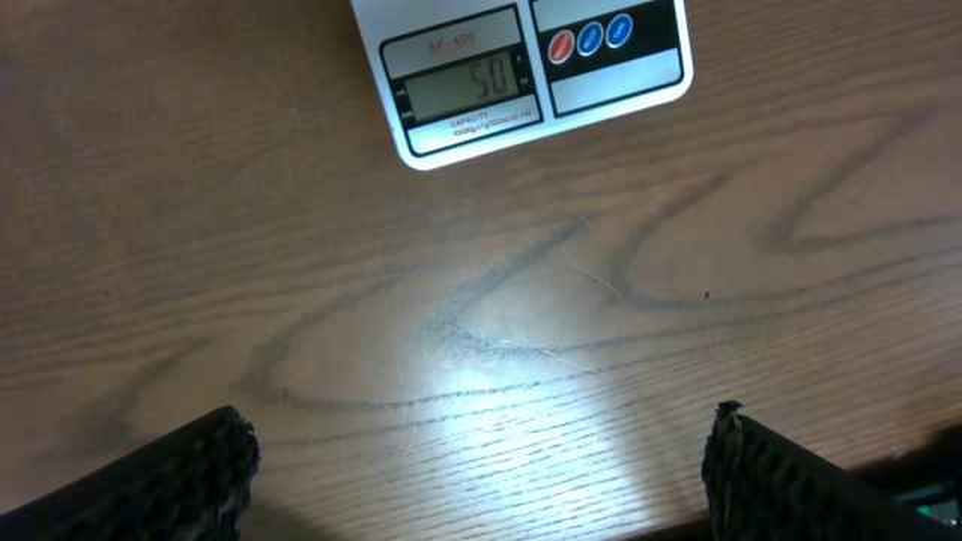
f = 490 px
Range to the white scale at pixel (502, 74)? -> The range from the camera to the white scale at pixel (502, 74) is 234 mm.
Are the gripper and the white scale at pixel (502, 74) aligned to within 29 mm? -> no
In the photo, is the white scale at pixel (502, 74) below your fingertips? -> No.
